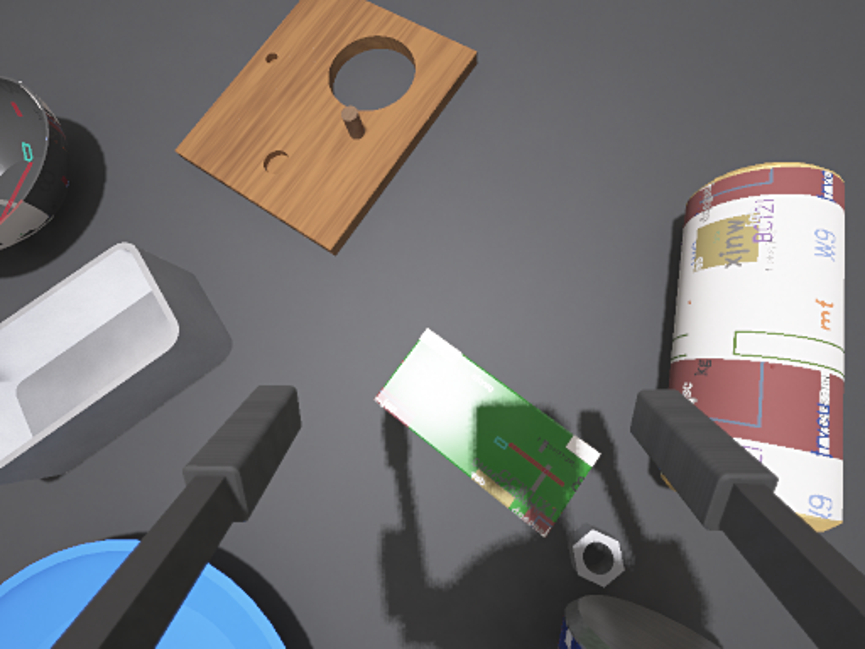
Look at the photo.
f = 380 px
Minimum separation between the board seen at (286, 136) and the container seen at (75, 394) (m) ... 0.054 m
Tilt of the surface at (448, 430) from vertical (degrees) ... 90°
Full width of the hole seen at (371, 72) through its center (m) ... 0.054 m
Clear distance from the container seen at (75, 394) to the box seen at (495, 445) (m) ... 0.096 m
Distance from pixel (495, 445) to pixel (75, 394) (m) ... 0.229 m
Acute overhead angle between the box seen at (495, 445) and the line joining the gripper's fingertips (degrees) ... 36°
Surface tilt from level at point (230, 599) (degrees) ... 35°
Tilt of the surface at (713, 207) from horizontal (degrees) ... 65°
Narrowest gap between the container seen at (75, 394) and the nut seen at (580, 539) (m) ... 0.194 m
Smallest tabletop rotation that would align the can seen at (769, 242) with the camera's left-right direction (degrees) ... 78°
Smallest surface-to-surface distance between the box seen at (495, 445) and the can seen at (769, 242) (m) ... 0.032 m
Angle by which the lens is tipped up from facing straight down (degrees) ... 13°
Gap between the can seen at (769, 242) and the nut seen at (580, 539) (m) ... 0.032 m
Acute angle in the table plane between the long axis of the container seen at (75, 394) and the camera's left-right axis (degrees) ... 36°
